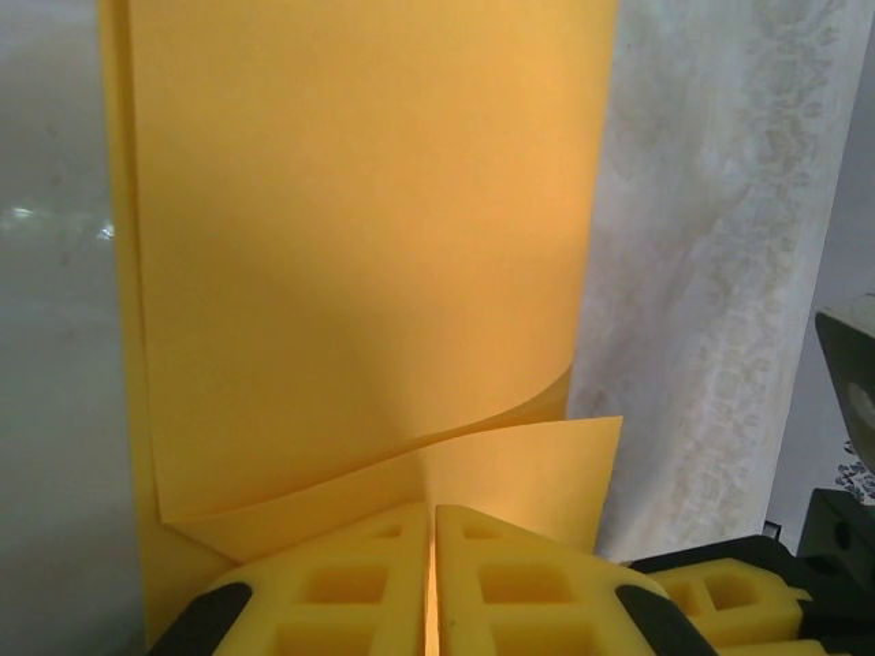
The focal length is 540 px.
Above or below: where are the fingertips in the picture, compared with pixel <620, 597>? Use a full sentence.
In the picture, the fingertips are above pixel <620, 597>.
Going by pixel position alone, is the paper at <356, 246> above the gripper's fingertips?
Yes.
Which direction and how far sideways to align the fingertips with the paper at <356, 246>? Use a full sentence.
The left/right displacement of the paper at <356, 246> relative to the tool tip is 0.4 in left.
